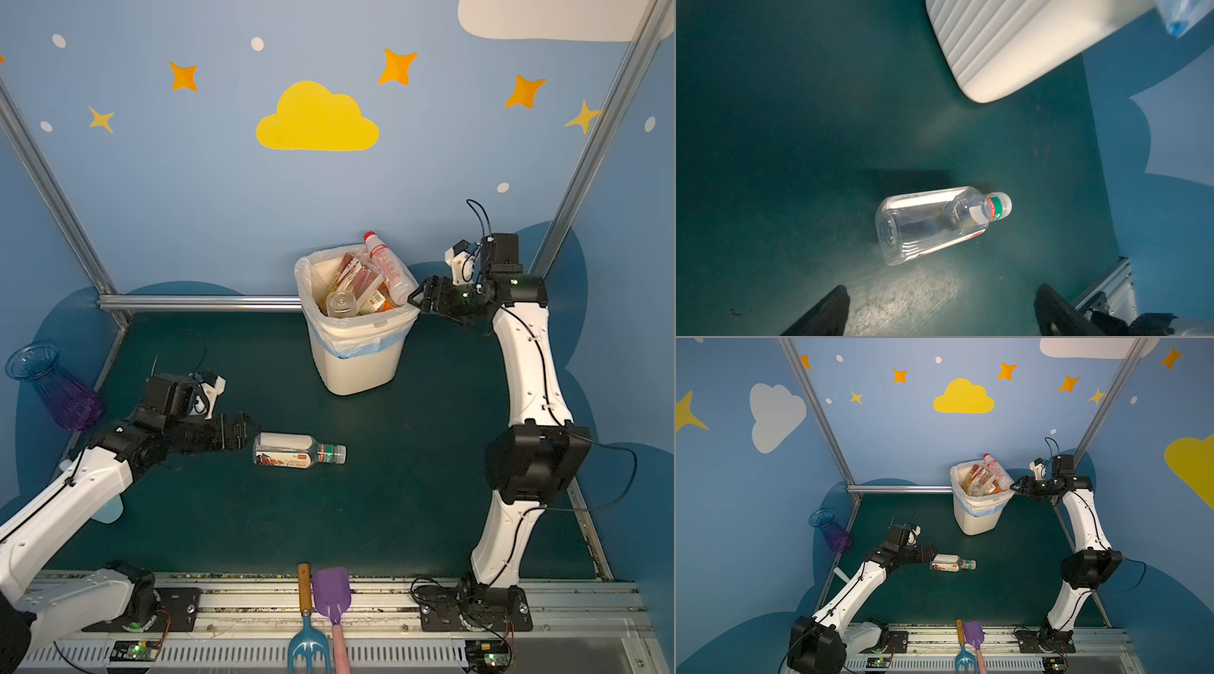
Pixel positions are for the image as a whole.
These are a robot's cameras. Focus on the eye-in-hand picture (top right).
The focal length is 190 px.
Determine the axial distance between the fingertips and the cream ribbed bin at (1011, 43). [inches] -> 7.9in.
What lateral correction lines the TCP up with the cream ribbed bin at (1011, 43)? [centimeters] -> Right: 8.4cm.
